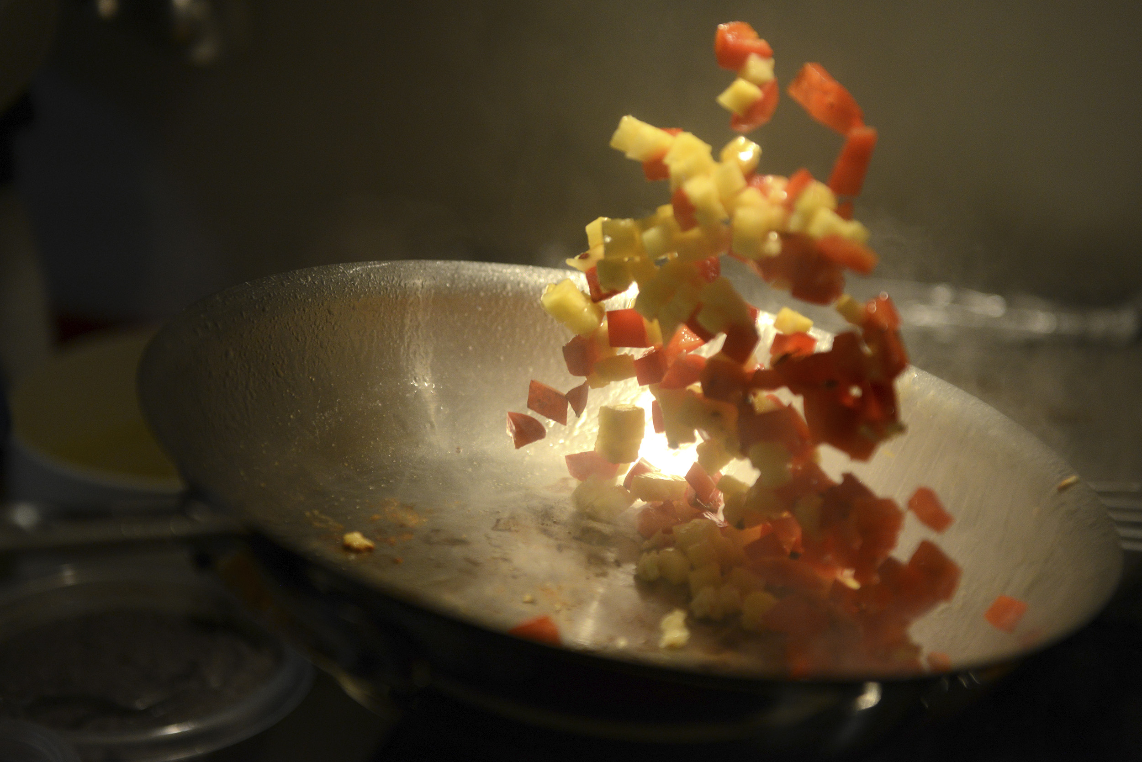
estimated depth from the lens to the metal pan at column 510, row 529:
0.376 m
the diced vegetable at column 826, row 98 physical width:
0.012 m
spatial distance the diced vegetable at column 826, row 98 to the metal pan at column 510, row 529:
0.150 m
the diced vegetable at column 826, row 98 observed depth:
0.353 m
